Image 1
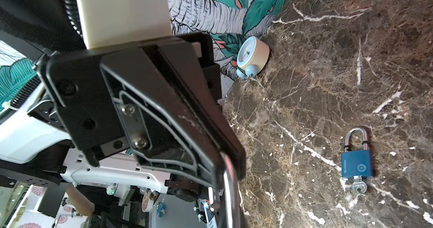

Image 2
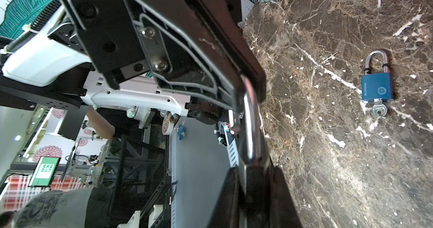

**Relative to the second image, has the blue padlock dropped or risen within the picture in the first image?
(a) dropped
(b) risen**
a

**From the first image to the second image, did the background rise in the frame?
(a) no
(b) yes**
b

